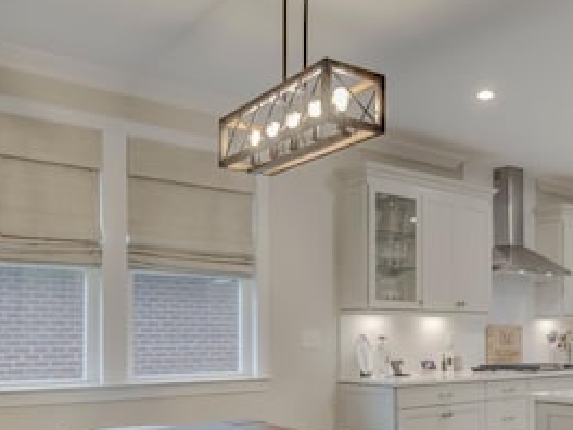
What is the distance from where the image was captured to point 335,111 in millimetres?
2238

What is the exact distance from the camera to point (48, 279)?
3.88 metres

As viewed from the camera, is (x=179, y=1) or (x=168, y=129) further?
(x=168, y=129)

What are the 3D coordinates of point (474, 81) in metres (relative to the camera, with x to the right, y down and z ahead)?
(1.08, -0.75, 3.96)

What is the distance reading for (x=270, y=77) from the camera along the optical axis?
13.3 feet

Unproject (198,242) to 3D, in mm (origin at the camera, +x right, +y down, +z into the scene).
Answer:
(-510, 180, 4231)

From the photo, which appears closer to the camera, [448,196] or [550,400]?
[550,400]

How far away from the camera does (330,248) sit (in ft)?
15.7

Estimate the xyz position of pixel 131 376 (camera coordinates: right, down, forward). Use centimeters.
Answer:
(-87, 93, 394)

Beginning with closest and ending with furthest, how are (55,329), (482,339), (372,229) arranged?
1. (55,329)
2. (372,229)
3. (482,339)

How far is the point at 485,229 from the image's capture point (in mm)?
5349

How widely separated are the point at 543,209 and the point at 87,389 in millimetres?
4263

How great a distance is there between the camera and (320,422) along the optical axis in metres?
4.52

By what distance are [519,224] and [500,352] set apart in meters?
1.12

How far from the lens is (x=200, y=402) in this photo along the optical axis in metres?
4.08

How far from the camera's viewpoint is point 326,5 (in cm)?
315

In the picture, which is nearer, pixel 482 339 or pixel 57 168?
pixel 57 168

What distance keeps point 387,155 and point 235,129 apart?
2.58m

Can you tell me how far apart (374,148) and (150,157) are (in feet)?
5.67

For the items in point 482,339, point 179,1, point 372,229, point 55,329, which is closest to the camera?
point 179,1

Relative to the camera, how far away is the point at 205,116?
4.44 metres

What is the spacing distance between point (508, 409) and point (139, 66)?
11.1 feet

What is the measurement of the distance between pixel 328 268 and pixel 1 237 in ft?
6.74
